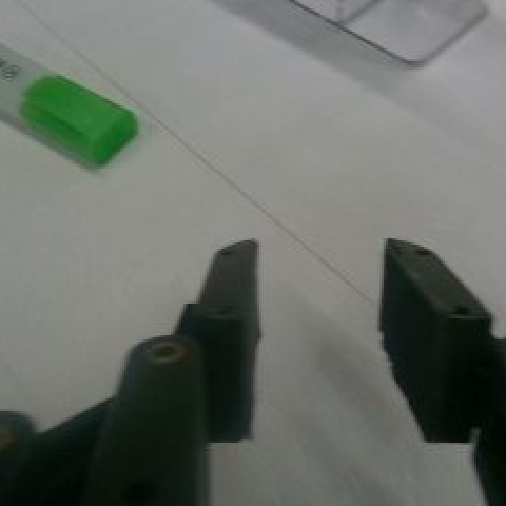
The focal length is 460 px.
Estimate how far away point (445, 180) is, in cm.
16.3
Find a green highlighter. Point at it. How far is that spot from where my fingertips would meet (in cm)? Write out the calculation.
Where the fingertips would meet: at (315, 279), depth ≈ 11.2 cm
Green highlighter: at (89, 125), depth ≈ 16.5 cm
Forward = object depth − fingertip depth = 16.5 − 11.2 = 5.3 cm
Right of the fingertips ≈ -7.8 cm
Down from the fingertips ≈ -5.3 cm
Total distance = √(forward² + right² + down²) = √(5.3² + (-7.8)² + (-5.3)²) = 10.8 cm
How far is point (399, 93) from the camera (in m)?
0.185
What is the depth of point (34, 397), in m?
0.132
